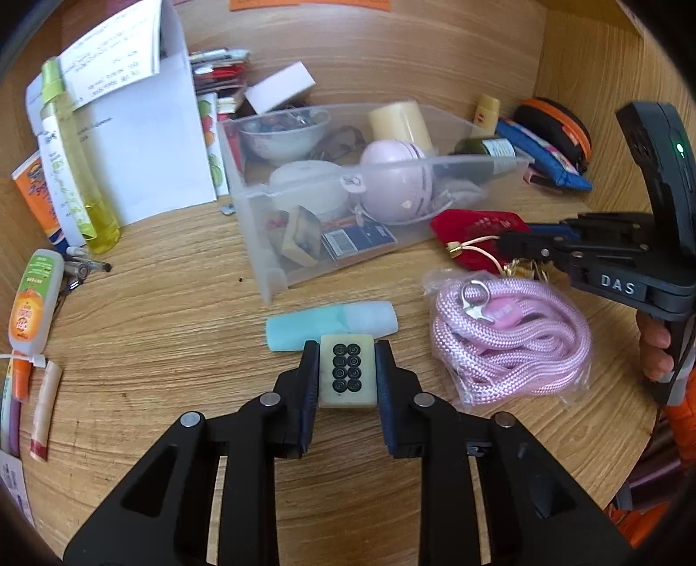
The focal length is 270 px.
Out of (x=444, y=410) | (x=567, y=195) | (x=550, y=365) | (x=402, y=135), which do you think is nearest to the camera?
(x=444, y=410)

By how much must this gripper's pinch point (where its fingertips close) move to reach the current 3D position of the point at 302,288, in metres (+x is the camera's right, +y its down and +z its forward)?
(-0.029, -0.031, 0.040)

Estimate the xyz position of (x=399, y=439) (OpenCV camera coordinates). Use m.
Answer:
(0.014, 0.044, 0.065)

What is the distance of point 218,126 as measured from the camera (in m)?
0.187

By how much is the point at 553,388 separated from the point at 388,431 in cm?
11.3

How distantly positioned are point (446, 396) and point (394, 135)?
220 millimetres

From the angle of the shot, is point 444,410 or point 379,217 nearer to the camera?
point 444,410

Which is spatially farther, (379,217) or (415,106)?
(415,106)

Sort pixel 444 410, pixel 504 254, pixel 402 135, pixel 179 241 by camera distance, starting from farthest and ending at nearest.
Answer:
pixel 402 135, pixel 179 241, pixel 504 254, pixel 444 410

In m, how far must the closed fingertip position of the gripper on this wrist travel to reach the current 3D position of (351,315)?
0.021

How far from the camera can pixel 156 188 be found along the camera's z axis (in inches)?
8.11

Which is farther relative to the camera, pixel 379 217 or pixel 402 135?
pixel 402 135

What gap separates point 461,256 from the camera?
0.181 meters

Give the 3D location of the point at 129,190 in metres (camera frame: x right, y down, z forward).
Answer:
(-0.224, -0.094, 0.193)

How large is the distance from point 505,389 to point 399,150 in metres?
0.155

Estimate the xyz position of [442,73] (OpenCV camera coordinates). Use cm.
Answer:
(14.4, -32.1, 29.9)

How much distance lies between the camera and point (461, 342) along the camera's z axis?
0.120 meters

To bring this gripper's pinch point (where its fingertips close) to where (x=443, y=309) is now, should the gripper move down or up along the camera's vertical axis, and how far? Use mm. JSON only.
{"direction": "up", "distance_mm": 21}

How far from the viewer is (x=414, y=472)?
10.0cm

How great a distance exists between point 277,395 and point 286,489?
59 millimetres

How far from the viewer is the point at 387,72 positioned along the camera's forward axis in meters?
0.289

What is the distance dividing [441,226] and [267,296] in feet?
0.427

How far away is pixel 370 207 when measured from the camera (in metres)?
0.148

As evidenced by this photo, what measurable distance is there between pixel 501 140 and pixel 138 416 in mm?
333

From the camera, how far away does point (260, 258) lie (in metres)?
0.136

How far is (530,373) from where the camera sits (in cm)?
11.1

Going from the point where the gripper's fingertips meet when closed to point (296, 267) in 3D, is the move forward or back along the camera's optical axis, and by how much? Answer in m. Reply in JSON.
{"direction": "forward", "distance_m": 0.026}
